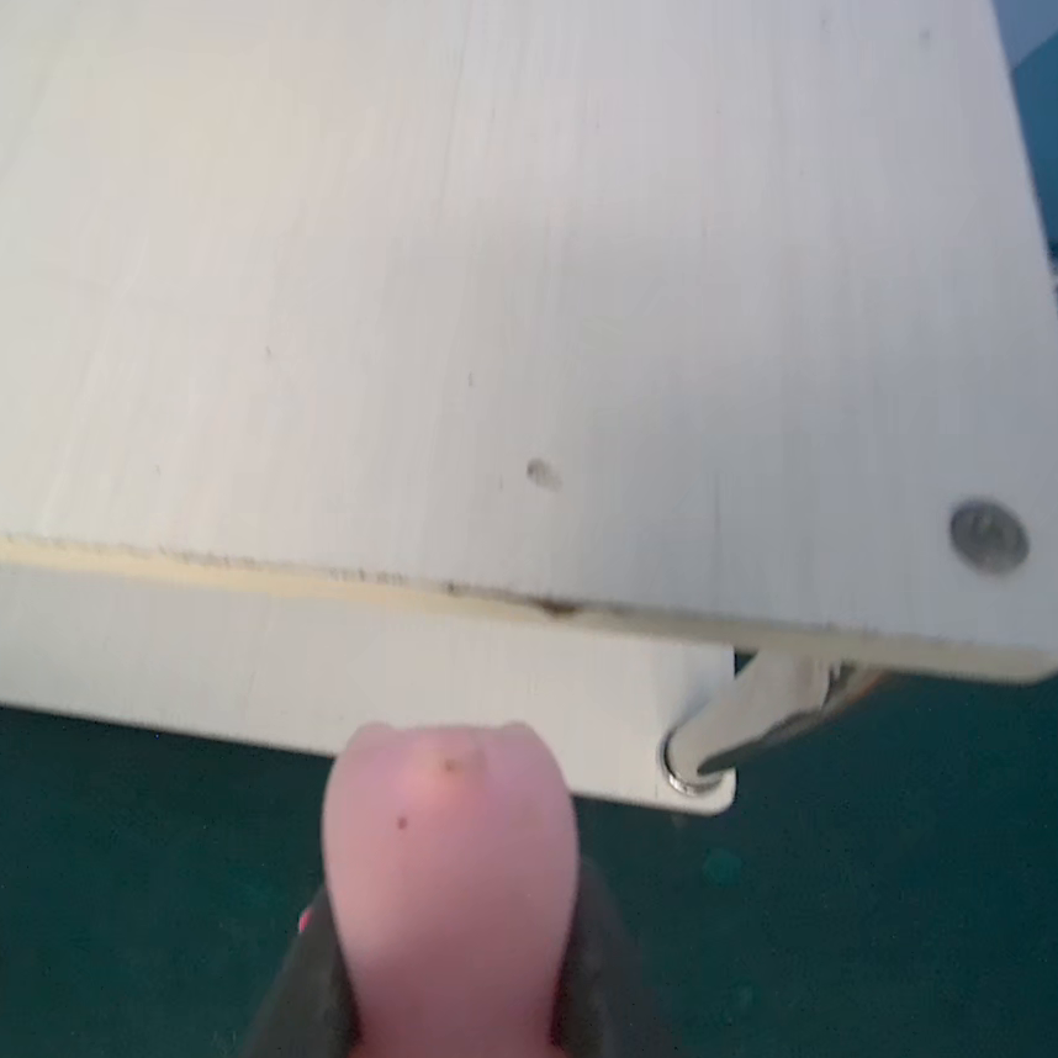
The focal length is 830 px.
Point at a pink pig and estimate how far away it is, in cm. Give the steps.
Position in the image: (445, 824)
Edges: (348, 971), (559, 968)
Apparent span = √((559 - 348)² + (971 - 968)²) = 211 px
Real span ≈ 2.0 cm
Distance = focal length × real span / apparent span = 830 × 2.0 / 211 = 7.9 cm
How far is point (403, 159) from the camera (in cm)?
19.6
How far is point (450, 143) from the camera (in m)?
0.197
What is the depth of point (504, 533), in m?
0.154
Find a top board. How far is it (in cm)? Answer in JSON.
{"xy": [438, 243], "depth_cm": 18.4}
